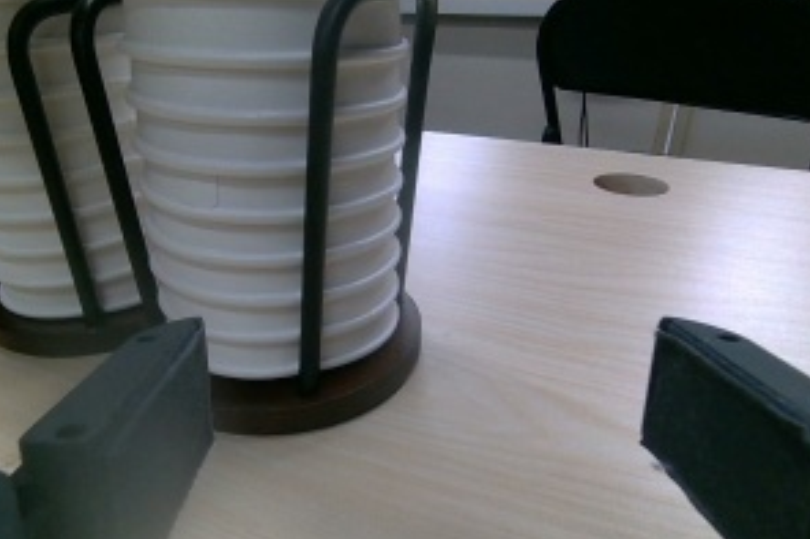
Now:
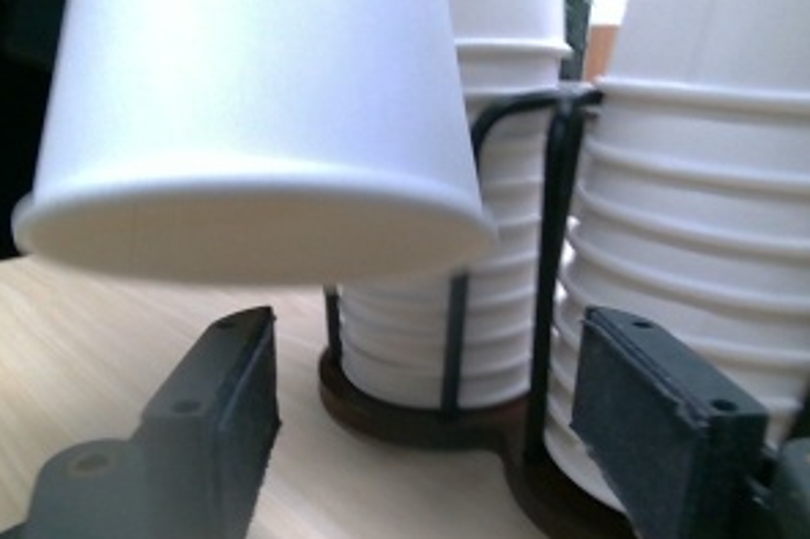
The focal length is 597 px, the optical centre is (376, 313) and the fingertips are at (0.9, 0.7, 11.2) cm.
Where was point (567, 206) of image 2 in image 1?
[109, 110]
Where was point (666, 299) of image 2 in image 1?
[202, 181]
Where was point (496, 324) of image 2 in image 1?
[103, 232]
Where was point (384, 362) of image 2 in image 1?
[21, 282]
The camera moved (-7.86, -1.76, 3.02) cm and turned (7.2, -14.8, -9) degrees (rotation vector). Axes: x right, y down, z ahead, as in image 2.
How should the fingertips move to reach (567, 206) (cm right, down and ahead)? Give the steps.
Same point in image 1: (109, 110)
Lens distortion: small
Corrected for the turn = (109, 110) rotated by (-7.2, 14.8, 9) degrees = (309, 178)
Shift in x = 309 − 567 = -258 px
Pixels from centre = 309 − 376 = -67 px
Depth = (focal length × move right − pixels from centre × move ahead) / shift = (597 × (-7.86) − (-67) × 3.02) / (-258) = (-4692.42 − (-202.34)) / (-258) = -4490.08 / (-258) = 17.4 cm
Right of the camera = (x − centre x) × depth / focal length = (567 − 376) × 17.4 / 597 = 5.6 cm
Down from the camera = (y − centre y) × depth / focal length = (206 − 313) × 17.4 / 597 = -3.1 cm
Offset = (right, down, depth) − fingertips = (5.6, -3.1, 17.4) − (0.9, 0.7, 11.2) = (4.7, -3.8, 6.2) cm
Would the fingertips close on that exact spot? no
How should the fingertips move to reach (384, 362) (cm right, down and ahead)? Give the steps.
Same point in image 1: (21, 282)
Lens distortion: small
Corrected for the turn = (21, 282) rotated by (-7.2, 14.8, 9) degrees = (208, 319)
Shift in x = 208 − 384 = -176 px
Pixels from centre = 208 − 376 = -168 px
Depth = (focal length × move right − pixels from centre × move ahead) / shift = (597 × (-7.86) − (-168) × 3.02) / (-176) = (-4692.42 − (-507.36)) / (-176) = -4185.06 / (-176) = 23.8 cm
Right of the camera = (x − centre x) × depth / focal length = (384 − 376) × 23.8 / 597 = 0.3 cm
Down from the camera = (y − centre y) × depth / focal length = (362 − 313) × 23.8 / 597 = 2.0 cm
Offset = (right, down, depth) − fingertips = (0.3, 2.0, 23.8) − (0.9, 0.7, 11.2) = (-0.6, 1.3, 12.6) cm
Would the fingertips close on that exact spot? no
